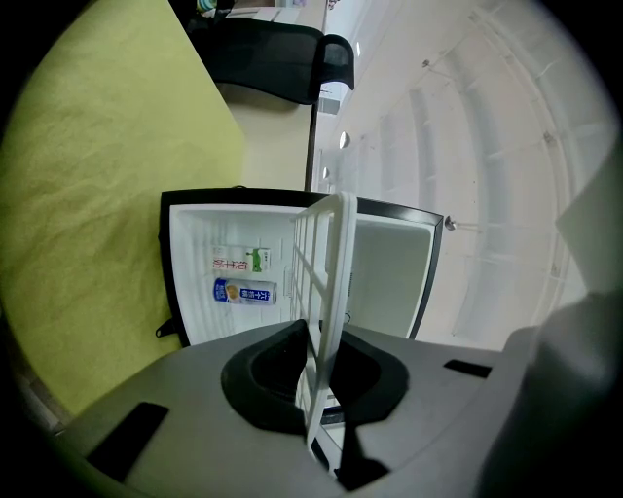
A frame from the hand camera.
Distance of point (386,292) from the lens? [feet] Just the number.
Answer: 1.0
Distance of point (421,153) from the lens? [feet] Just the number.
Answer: 7.8
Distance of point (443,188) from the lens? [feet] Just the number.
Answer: 6.7
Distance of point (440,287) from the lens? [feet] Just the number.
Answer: 6.8
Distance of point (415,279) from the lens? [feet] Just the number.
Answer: 0.8
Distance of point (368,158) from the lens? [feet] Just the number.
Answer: 7.8
